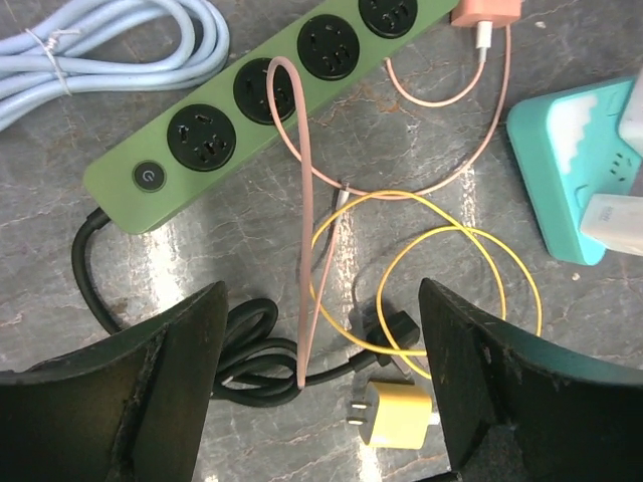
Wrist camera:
Q: The green power strip @ (262, 96) and the point at (604, 246): which of them is farther from the lens?
A: the point at (604, 246)
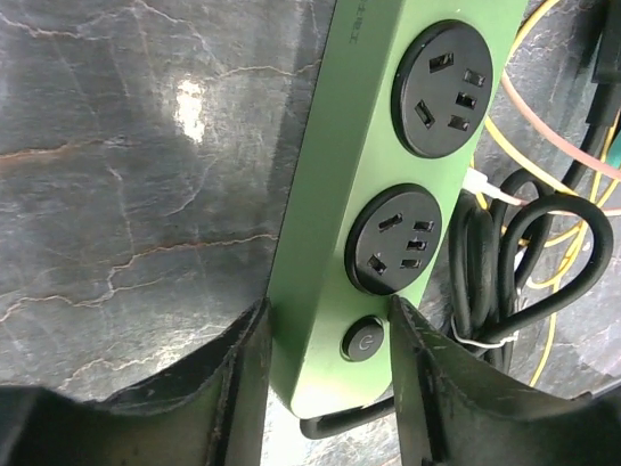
Q: The little switch @ (362, 340) and the green power strip @ (348, 170): which of them is farther from the lens?
A: the little switch
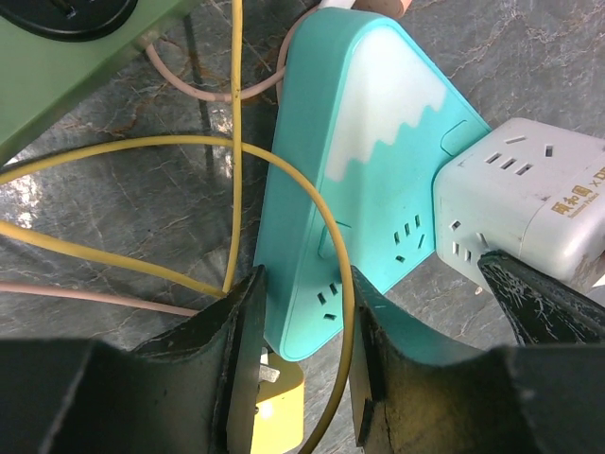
Q: The point at (558, 244) and the yellow plug @ (279, 402): which of them is farther from the lens?
A: the yellow plug @ (279, 402)
